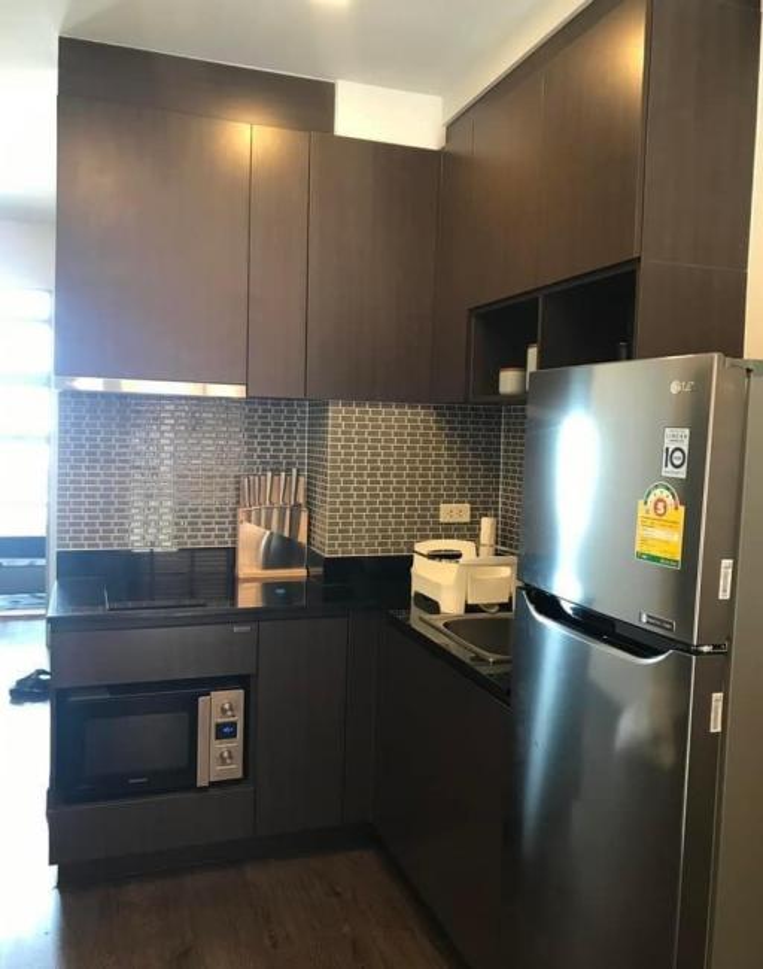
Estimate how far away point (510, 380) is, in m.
2.604
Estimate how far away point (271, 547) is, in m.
3.236
